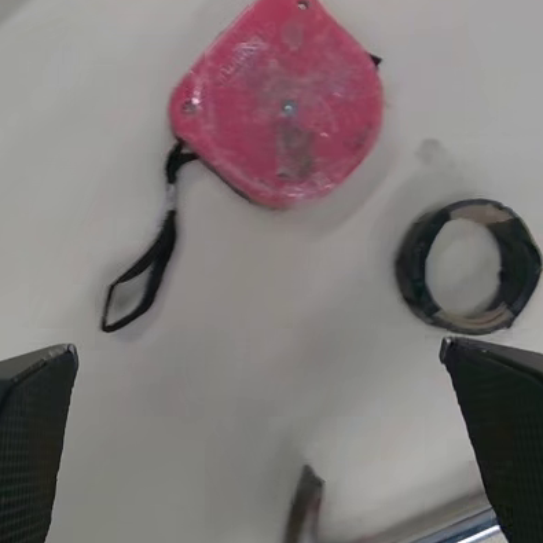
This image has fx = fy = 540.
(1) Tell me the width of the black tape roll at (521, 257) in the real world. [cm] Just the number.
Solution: 4.4
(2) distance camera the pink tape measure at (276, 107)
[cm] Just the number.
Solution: 16.4
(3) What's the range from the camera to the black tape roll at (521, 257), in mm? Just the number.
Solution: 173
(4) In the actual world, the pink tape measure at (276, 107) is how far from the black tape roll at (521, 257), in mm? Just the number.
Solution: 92
